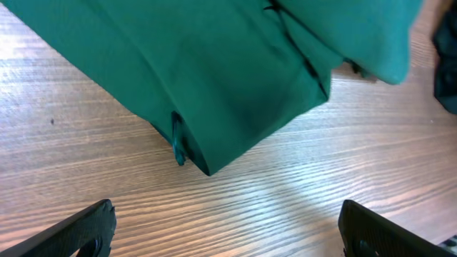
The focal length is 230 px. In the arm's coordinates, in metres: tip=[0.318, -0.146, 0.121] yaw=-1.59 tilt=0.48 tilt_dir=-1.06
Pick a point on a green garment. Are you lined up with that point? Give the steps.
Green garment: at (215, 66)
Spot straight below the gripper: (170, 137)
Error right in the picture ≈ 0.041 m
Error up in the picture ≈ 0.063 m
Picture right, in the arm's axes = (cos(yaw), sin(yaw)) = (cos(-1.59), sin(-1.59)) = (-0.019, -1.000)
Picture up, in the arm's axes = (-sin(yaw), cos(yaw)) = (1.000, -0.019)
Move = error right × picture right + error up × picture up = 0.041 × (-0.019, -1.000) + 0.063 × (1.000, -0.019) = (0.062, -0.042) m
Target = tip + move = (0.318, -0.146) + (0.062, -0.042) = (0.380, -0.188) m
Length of the move = √(0.062² + (-0.042)²) = 0.075 m
Lined up (within 0.02 m)? 0.075 ≥ 0.02, so no
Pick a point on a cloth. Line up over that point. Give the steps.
Cloth: at (445, 36)
Spot straight below the gripper: (170, 137)
Error right in the picture ≈ 0.414 m
Error up in the picture ≈ 0.117 m
Picture right, in the arm's axes = (cos(yaw), sin(yaw)) = (cos(-1.59), sin(-1.59)) = (-0.019, -1.000)
Picture up, in the arm's axes = (-sin(yaw), cos(yaw)) = (1.000, -0.019)
Move = error right × picture right + error up × picture up = 0.414 × (-0.019, -1.000) + 0.117 × (1.000, -0.019) = (0.109, -0.416) m
Target = tip + move = (0.318, -0.146) + (0.109, -0.416) = (0.427, -0.562) m
Length of the move = √(0.109² + (-0.416)²) = 0.430 m
Already lined up (within 0.02 m)? 0.430 ≥ 0.02, so no
